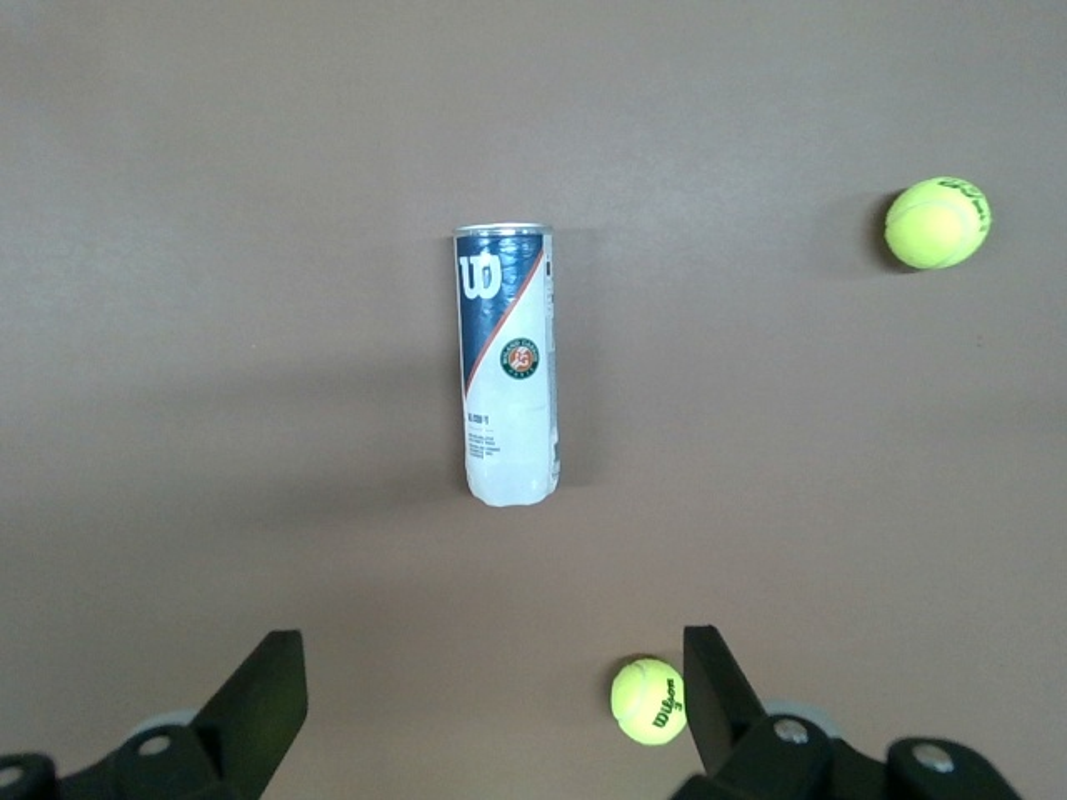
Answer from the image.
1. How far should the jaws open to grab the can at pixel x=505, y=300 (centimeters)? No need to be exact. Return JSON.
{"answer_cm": 7}
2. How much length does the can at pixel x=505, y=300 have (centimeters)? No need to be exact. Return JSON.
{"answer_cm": 20}
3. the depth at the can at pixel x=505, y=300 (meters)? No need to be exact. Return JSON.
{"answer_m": 0.45}
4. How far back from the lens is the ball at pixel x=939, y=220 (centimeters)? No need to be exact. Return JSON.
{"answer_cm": 46}
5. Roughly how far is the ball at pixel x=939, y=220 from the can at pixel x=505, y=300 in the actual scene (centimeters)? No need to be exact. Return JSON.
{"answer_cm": 32}
